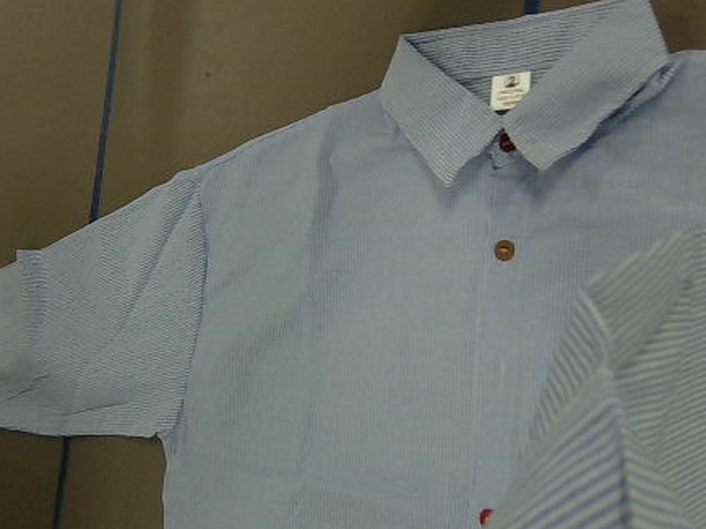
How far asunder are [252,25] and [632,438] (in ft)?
1.740

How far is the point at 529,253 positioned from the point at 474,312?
5.1cm

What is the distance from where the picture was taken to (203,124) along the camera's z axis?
63.0 centimetres

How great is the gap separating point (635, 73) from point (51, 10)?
578mm

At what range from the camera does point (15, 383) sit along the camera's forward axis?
713mm

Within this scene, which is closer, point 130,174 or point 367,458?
point 367,458

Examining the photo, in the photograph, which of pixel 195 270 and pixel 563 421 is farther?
pixel 195 270

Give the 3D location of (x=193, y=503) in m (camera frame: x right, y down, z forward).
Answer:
(-0.125, 0.189, 0.585)

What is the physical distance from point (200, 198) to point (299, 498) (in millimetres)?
254

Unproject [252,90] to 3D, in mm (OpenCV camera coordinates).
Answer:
(-80, -139, 606)

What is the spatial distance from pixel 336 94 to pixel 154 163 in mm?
188

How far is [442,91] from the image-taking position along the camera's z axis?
502 mm

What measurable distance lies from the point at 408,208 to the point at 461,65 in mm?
101

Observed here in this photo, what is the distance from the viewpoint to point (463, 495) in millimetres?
464

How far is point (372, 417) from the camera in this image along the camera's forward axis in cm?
50.6

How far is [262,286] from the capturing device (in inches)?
22.63

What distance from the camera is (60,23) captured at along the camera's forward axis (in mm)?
745

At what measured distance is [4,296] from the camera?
0.742 meters

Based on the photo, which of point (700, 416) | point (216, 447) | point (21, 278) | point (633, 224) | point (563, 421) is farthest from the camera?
point (21, 278)

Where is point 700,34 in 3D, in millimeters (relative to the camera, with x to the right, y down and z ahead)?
(199, -132, 435)

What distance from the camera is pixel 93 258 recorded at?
679 mm

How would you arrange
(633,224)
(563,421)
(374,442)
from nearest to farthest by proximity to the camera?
1. (563,421)
2. (633,224)
3. (374,442)

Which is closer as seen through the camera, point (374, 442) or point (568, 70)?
point (568, 70)
